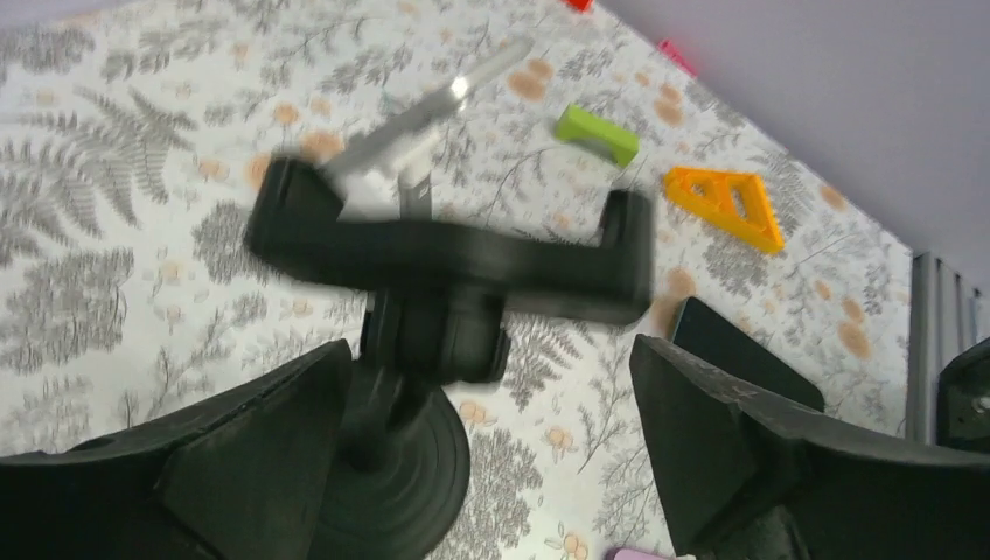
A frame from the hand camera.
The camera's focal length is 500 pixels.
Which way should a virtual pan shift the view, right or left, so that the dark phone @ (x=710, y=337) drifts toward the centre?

Right

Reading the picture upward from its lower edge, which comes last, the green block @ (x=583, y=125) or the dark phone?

The green block

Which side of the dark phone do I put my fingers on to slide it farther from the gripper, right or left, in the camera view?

Left

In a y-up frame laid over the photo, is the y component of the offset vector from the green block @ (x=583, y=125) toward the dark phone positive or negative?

Negative

